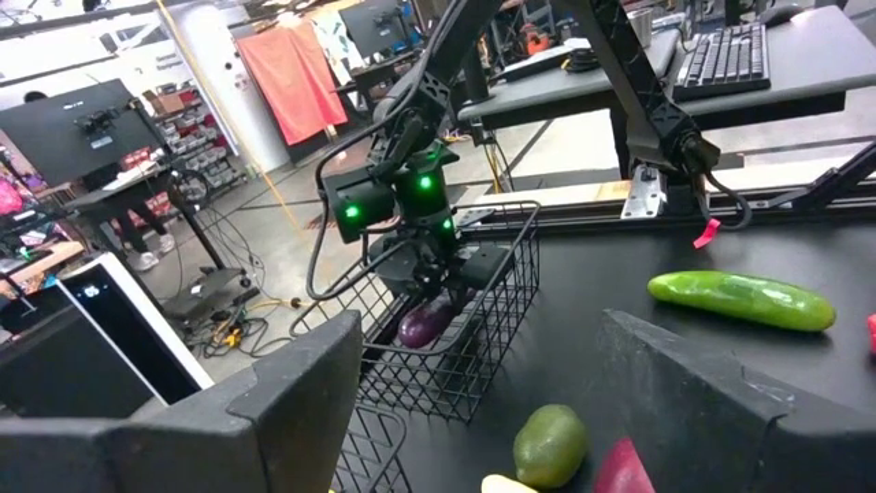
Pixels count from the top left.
(1) Measure the sideways offset of the green cucumber @ (768, 301) from the jaws. Report lengths in centimetres. A rough figure will do.
Solution: Something like 31 cm right.
(2) how far do I still have to push forward to be even with the green cucumber @ (768, 301)
Report lengths in centimetres. A rough figure will do.
Solution: Around 29 cm forward.
